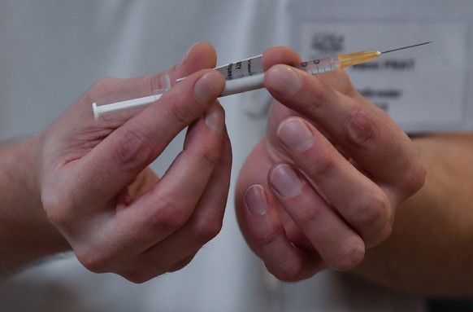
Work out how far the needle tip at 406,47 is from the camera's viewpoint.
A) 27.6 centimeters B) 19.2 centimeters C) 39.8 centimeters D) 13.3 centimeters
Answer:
C
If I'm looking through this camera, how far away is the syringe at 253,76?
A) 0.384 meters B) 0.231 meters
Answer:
A
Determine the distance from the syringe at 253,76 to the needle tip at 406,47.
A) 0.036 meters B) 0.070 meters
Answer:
B
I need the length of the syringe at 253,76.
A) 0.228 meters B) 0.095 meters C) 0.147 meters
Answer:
C
